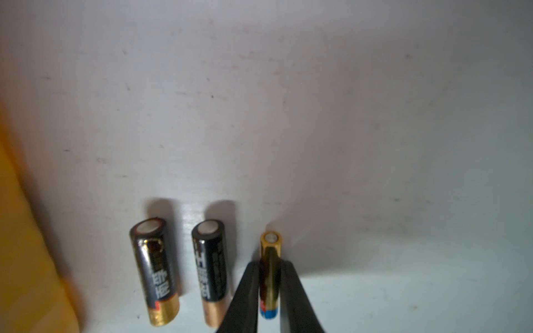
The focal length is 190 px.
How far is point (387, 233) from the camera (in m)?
0.086
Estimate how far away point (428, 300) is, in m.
0.096
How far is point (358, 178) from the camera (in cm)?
7.9
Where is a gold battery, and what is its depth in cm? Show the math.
Location: (271, 237)
Opposite edges: (269, 319), (271, 231)
Span in pixels = sqrt((271 - 269)^2 + (319 - 231)^2) = 88 px
True span ≈ 4.1 cm
Distance from the camera = focal length * true span / span in pixels = 190 * 4.1 / 88 = 8.9 cm
